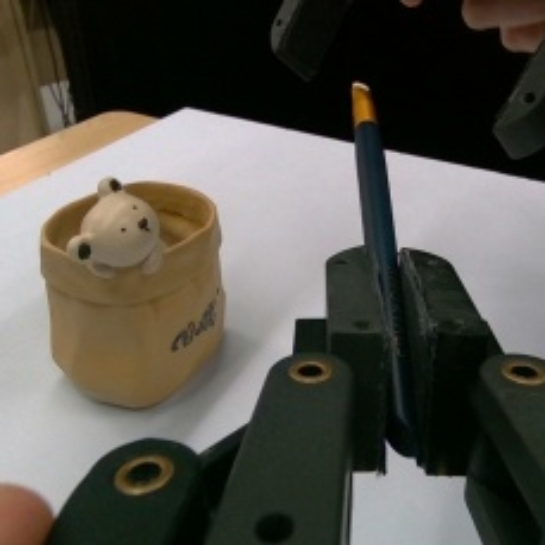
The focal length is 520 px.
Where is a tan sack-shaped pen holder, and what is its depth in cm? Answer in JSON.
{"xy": [134, 317], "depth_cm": 21.0}
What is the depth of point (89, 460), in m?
0.215
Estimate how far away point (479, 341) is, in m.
0.081
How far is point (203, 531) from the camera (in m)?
0.062
